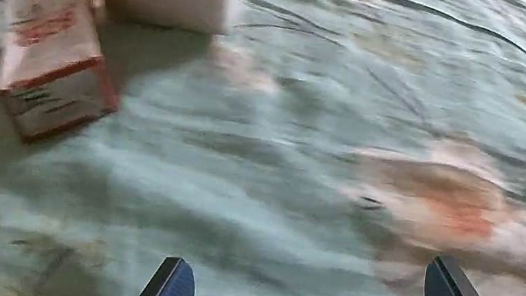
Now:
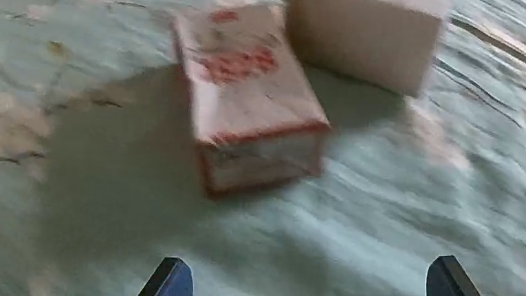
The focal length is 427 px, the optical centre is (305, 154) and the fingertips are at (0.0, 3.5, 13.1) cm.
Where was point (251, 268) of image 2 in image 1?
[50, 196]
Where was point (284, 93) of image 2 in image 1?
[73, 42]
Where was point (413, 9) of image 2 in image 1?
out of view
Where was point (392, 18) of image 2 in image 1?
out of view
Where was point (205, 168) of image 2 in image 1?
[12, 115]
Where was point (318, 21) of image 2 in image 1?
out of view
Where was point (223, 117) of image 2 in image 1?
[22, 70]
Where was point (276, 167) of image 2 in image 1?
[71, 107]
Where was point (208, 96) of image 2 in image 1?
[15, 56]
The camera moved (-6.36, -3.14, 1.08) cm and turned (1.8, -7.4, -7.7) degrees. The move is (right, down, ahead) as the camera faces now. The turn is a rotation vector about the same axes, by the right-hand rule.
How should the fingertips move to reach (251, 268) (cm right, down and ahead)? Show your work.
Same point in image 1: (50, 196)
Lens distortion: too large to triangulate
Estimated depth: about 14.6 cm
Right of the camera = (x - centre x) * depth / focal length = (251 - 305) * 14.6 / 427 = -1.8 cm
Down from the camera = (y - centre y) * depth / focal length = (268 - 154) * 14.6 / 427 = 3.9 cm
From the fingertips = (right, down, depth) - fingertips = (-1.8, 3.9, 14.6) - (0.0, 3.5, 13.1) = (-1.8, 0.4, 1.5) cm
Would closing now pinch that exact spot? maybe
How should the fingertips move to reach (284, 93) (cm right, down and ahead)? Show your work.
Same point in image 1: (73, 42)
Lens distortion: too large to triangulate
Estimated depth: about 15.9 cm
Right of the camera = (x - centre x) * depth / focal length = (284 - 305) * 15.9 / 427 = -0.8 cm
Down from the camera = (y - centre y) * depth / focal length = (93 - 154) * 15.9 / 427 = -2.3 cm
From the fingertips = (right, down, depth) - fingertips = (-0.8, -2.3, 15.9) - (0.0, 3.5, 13.1) = (-0.8, -5.8, 2.8) cm
Would closing now pinch that exact spot? no
